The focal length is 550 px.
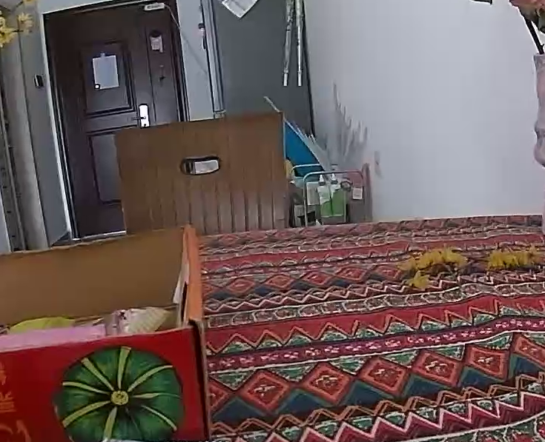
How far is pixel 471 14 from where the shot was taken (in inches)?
45.36

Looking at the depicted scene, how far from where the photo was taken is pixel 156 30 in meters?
4.480

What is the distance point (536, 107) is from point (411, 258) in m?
0.595

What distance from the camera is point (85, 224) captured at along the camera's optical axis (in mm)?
4658

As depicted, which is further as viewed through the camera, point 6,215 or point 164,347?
point 6,215

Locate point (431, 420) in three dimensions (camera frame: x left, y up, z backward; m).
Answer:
(-0.084, -0.098, -0.261)

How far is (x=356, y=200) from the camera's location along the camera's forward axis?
216.3 centimetres

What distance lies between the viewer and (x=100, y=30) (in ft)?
14.398

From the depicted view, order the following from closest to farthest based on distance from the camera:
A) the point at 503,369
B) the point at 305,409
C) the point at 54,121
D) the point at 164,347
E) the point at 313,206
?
the point at 164,347, the point at 305,409, the point at 503,369, the point at 313,206, the point at 54,121

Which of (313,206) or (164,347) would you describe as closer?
(164,347)

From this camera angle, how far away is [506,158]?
109.9 cm

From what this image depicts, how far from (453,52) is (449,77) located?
72 mm

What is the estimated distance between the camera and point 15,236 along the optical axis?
3469mm

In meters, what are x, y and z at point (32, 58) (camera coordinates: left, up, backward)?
(1.843, 1.388, -4.016)

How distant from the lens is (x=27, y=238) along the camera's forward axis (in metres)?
3.667

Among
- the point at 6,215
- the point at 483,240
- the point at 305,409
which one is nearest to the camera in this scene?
the point at 305,409

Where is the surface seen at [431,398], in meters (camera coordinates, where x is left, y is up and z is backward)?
(-0.090, -0.094, -0.284)

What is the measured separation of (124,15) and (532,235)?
442.6cm

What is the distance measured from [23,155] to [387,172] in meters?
2.808

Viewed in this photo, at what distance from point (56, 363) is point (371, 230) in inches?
21.89

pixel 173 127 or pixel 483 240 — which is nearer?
pixel 483 240

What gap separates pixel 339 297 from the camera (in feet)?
1.504

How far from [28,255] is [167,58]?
4.415 metres
